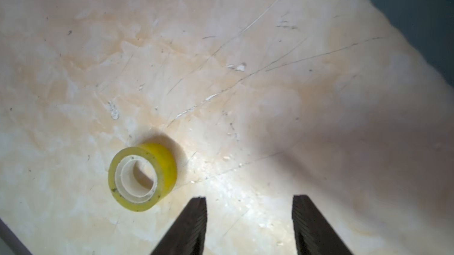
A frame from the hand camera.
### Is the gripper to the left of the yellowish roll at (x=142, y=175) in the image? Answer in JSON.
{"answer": false}

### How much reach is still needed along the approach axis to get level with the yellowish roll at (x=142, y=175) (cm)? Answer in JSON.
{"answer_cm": 6.1}

